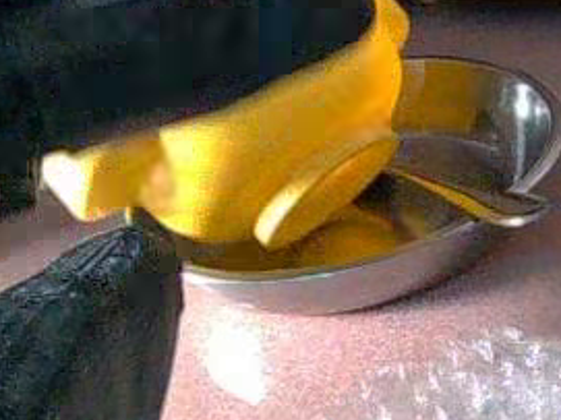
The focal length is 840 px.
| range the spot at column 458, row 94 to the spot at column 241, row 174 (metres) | 0.13 |
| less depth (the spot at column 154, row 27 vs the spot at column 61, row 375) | spot at column 61, row 375 |
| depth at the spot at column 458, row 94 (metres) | 0.34 |
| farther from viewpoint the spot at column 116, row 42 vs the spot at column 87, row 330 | spot at column 116, row 42 |
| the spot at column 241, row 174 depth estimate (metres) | 0.25 |
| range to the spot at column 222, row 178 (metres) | 0.25 |
